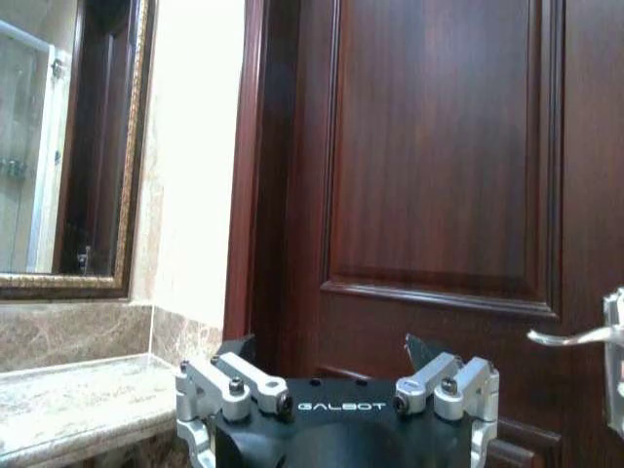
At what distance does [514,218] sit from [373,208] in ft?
0.812

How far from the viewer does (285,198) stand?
797 mm

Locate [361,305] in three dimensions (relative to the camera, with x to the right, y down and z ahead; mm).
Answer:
(100, 99, 642)

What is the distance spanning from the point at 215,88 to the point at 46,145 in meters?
1.535

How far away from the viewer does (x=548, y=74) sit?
0.471 metres

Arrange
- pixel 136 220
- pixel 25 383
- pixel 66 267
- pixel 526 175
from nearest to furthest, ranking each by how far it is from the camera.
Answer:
pixel 526 175 → pixel 25 383 → pixel 136 220 → pixel 66 267

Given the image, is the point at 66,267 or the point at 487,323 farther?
the point at 66,267

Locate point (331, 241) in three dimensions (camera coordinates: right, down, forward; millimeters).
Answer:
(44, 1, 702)

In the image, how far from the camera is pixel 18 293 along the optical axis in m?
0.731

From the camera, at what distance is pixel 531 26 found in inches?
19.30

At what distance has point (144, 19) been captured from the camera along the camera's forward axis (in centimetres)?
94.6

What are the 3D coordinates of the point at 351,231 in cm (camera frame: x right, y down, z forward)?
(8.4, -1.5, 67.4)

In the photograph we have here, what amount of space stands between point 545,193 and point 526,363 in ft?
0.620

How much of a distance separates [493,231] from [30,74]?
2.480 metres

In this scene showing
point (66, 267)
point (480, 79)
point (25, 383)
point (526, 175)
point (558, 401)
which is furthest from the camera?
point (66, 267)

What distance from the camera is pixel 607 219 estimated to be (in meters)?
0.415

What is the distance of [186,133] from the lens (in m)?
0.968

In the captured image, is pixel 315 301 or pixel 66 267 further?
pixel 66 267

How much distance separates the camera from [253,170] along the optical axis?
734mm

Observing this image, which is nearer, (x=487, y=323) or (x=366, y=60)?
(x=487, y=323)

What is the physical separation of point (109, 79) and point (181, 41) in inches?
35.71

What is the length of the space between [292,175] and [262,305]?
0.820 ft

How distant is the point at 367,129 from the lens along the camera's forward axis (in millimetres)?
671
